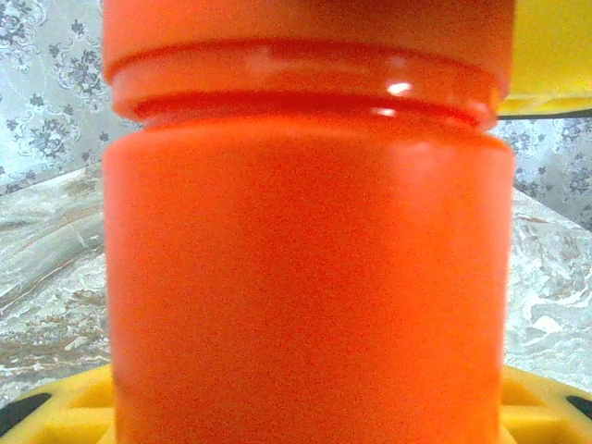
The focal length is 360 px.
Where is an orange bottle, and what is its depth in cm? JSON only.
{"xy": [305, 277], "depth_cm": 4.3}
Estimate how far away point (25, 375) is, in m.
0.270
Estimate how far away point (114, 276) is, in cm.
5.1
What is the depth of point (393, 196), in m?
0.043
